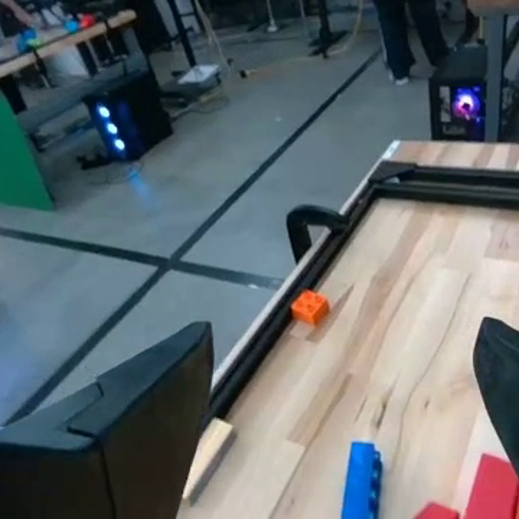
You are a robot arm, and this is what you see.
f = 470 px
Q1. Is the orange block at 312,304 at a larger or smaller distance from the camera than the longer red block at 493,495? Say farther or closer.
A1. farther

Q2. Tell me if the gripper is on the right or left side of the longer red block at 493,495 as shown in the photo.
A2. left

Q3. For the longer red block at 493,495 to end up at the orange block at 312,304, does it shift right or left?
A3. left

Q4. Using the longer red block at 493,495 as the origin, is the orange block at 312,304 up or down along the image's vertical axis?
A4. up

